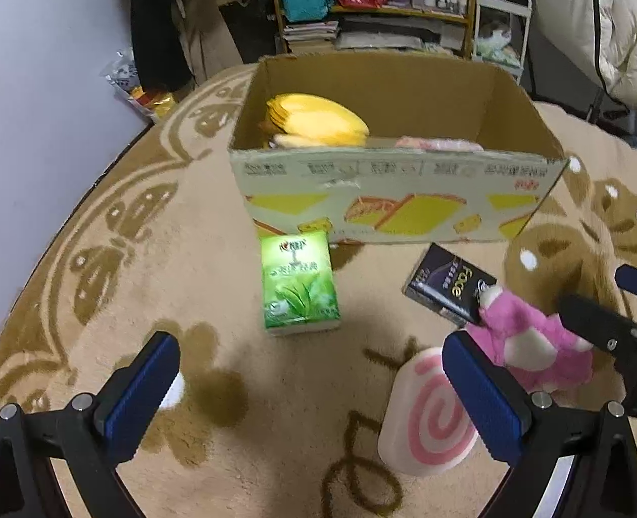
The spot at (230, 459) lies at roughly 18cm from the camera.
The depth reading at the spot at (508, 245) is 26cm.
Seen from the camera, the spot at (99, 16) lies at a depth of 66cm.
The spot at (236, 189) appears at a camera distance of 31cm.
